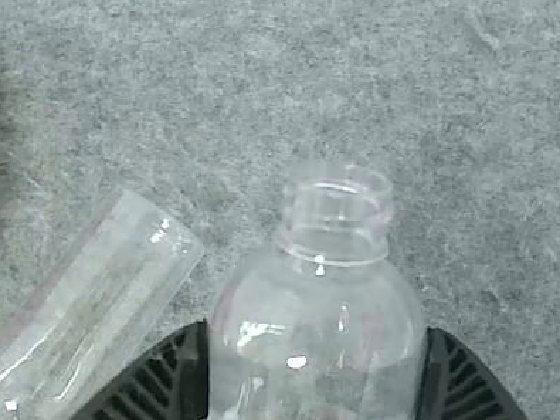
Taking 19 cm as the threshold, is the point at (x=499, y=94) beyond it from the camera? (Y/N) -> Y.
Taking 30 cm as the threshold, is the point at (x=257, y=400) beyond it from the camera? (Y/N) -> N.
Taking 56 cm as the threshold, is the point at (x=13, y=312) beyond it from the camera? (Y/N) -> N.
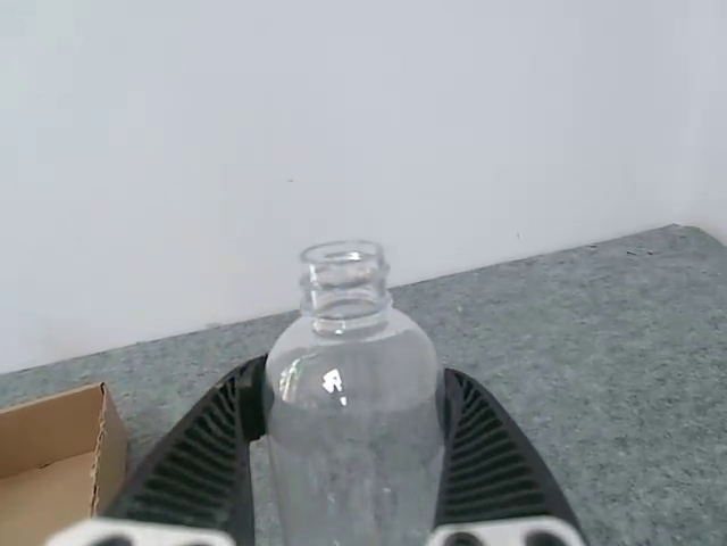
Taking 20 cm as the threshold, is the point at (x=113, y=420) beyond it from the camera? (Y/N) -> Y.
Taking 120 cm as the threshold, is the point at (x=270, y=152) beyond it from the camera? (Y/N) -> N.
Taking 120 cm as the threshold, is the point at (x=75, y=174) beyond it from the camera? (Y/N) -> N.
